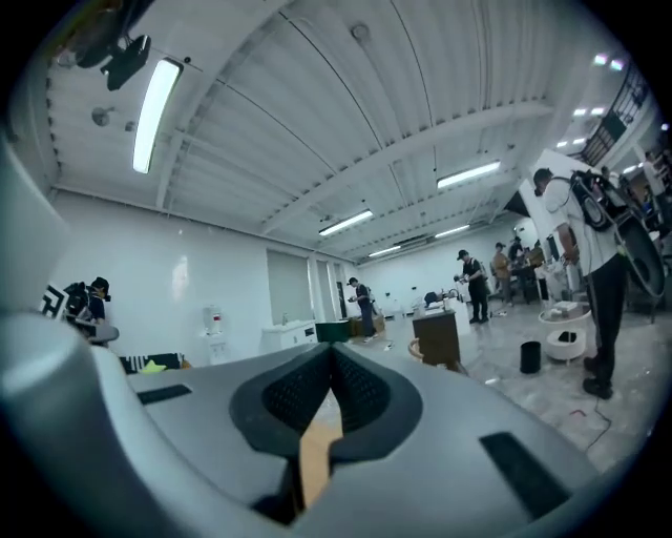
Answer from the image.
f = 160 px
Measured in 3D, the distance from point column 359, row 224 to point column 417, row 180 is 5.7 ft.
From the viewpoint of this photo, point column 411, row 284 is 15.2 ft away.
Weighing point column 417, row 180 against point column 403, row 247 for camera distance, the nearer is point column 417, row 180.
